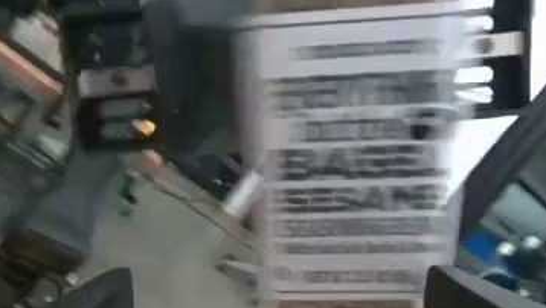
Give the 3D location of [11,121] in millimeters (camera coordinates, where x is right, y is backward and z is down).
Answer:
(-1516, -2790, -192)

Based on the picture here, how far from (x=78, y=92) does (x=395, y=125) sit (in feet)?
0.440

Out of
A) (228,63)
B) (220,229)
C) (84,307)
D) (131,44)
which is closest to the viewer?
(84,307)

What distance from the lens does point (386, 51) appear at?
117mm

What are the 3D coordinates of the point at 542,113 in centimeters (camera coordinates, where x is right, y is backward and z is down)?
(28.7, -55.1, -4.2)

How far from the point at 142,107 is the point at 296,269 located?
0.373ft

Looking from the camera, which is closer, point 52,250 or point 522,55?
point 522,55

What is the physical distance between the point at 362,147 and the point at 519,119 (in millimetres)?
504

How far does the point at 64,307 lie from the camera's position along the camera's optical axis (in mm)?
78

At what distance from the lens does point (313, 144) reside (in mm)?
120

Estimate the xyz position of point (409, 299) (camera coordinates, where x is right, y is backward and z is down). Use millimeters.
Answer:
(35, -125, 37)

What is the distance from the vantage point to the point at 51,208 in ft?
1.591

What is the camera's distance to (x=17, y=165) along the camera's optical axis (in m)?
2.657

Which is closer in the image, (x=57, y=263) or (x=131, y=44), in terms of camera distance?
(x=131, y=44)

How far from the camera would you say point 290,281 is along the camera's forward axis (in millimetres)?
126

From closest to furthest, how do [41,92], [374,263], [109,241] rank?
[374,263] → [41,92] → [109,241]

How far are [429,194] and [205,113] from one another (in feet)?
0.295

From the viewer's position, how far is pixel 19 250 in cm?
47.3

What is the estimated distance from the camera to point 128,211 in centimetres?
352.3

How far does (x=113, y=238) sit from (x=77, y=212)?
2579 millimetres

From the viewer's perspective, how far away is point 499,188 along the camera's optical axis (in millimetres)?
562

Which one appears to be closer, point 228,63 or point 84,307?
point 84,307

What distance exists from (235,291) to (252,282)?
43.7 cm
